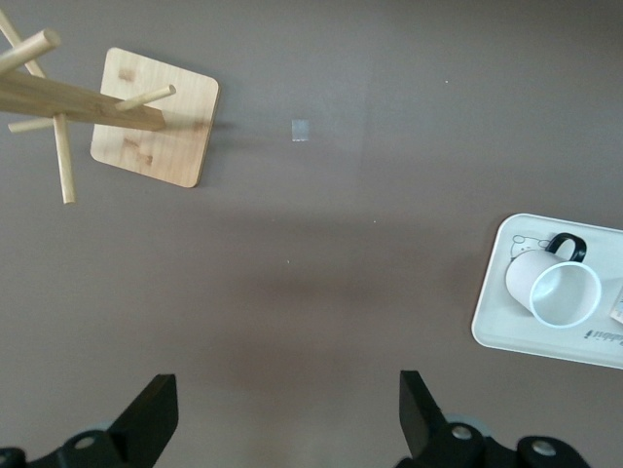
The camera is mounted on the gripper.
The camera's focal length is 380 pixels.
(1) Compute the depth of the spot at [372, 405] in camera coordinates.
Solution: 25.2 inches
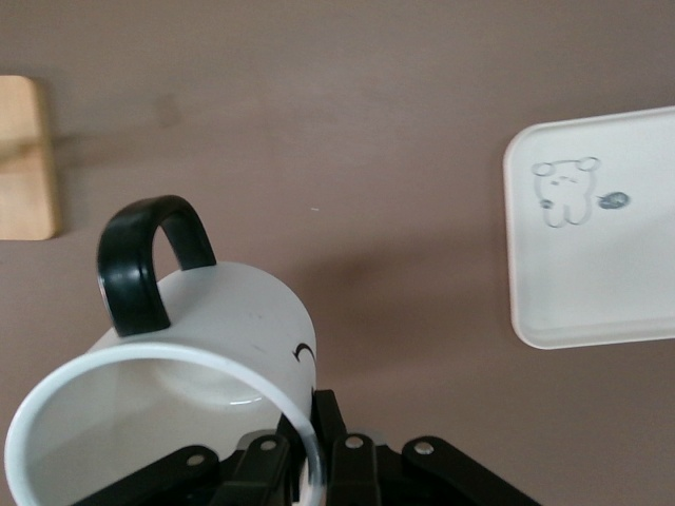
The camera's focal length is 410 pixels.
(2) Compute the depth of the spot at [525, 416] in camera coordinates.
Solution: 17.1 inches
